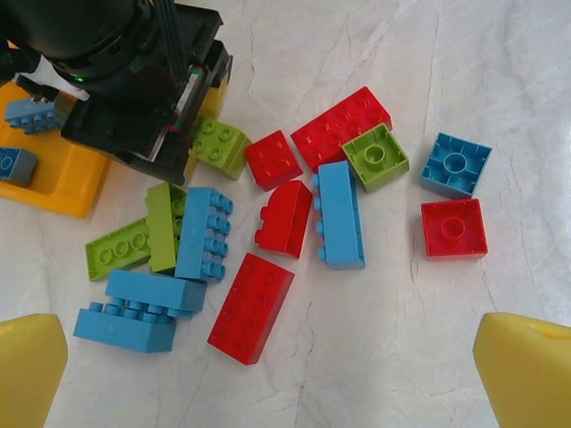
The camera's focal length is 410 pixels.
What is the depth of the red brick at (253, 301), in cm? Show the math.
Real size ≈ 6.3 cm
Endpoints: (230, 355), (271, 263)
Apparent size = sqrt((271 - 230)^2 + (355 - 263)^2) = 101 px
Distance = focal length * real size / apparent size = 410 * 6.3 / 101 = 25.6 cm
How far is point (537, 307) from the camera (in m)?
0.226
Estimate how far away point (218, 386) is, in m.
0.273
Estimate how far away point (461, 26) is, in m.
0.298
